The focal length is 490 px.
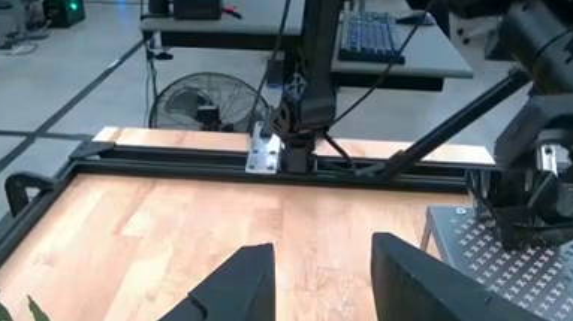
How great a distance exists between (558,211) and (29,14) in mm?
4935

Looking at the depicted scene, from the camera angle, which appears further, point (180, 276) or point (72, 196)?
point (72, 196)

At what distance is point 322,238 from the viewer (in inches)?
26.66

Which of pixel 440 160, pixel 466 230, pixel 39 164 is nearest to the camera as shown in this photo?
pixel 466 230

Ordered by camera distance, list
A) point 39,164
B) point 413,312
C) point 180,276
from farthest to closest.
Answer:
point 39,164 > point 180,276 > point 413,312

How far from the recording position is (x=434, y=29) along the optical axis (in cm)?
151.3

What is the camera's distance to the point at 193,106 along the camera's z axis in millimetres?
1243

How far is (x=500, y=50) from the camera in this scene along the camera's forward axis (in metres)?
0.401

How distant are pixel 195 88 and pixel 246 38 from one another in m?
0.205

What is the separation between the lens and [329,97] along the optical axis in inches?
28.36

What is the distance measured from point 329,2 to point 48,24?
4.742m

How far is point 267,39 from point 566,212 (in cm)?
86.6

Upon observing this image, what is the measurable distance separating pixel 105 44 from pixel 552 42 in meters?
4.507

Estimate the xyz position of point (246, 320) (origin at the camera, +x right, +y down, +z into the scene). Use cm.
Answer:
(-0.6, 2.3, 6.8)

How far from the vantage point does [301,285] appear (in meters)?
0.589

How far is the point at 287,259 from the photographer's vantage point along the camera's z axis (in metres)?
0.631

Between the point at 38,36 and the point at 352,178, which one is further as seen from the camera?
the point at 38,36

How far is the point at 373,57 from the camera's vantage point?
1.175 meters

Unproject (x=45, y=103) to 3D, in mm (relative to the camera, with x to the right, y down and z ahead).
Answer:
(-1571, -371, 3106)

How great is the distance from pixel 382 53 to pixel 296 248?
684 millimetres

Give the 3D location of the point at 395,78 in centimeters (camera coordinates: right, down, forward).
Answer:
(26.4, -20.0, 118.6)

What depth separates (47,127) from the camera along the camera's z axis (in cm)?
282.3

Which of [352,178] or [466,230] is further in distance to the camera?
[352,178]
